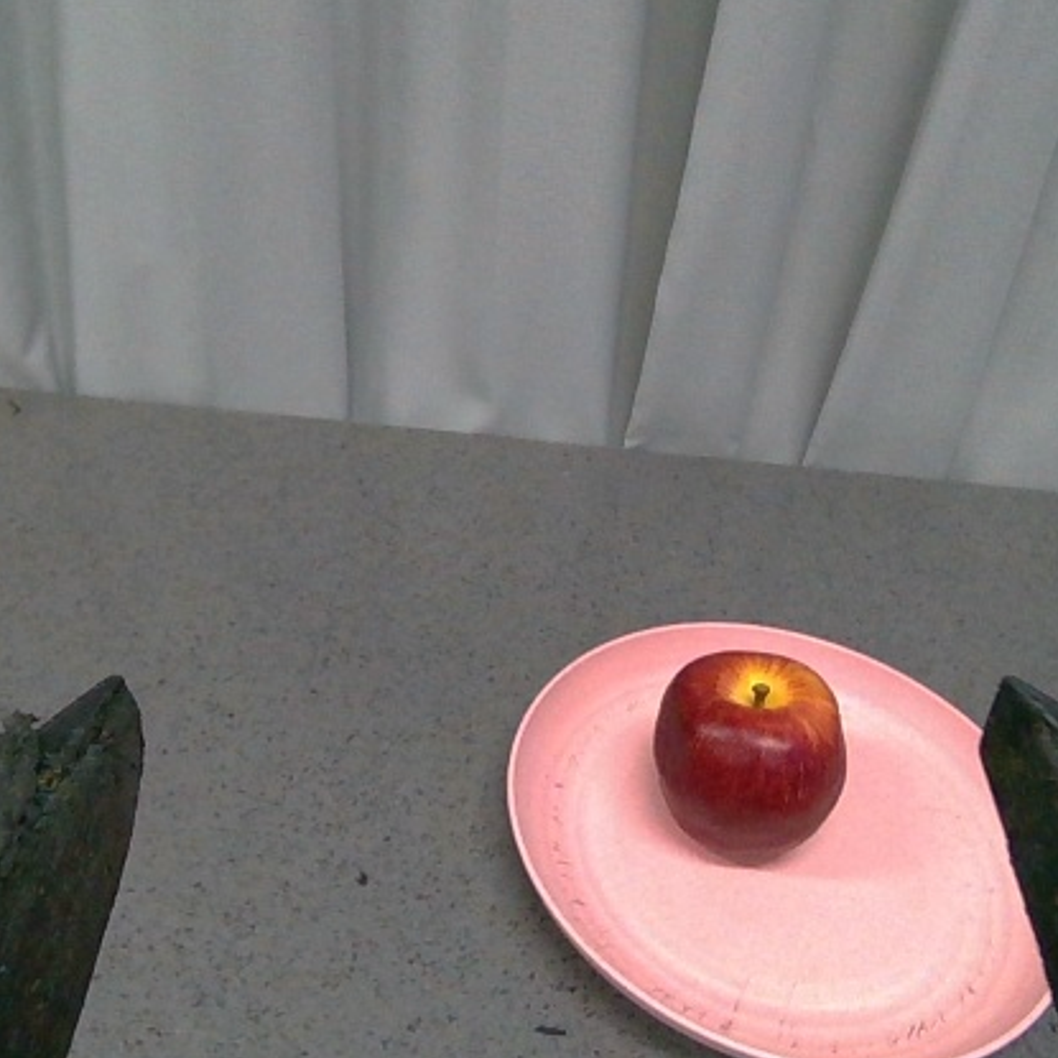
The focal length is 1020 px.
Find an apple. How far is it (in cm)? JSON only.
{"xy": [748, 727], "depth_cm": 39.4}
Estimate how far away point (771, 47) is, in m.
0.585
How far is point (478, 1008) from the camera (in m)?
0.369
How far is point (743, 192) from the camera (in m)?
0.634
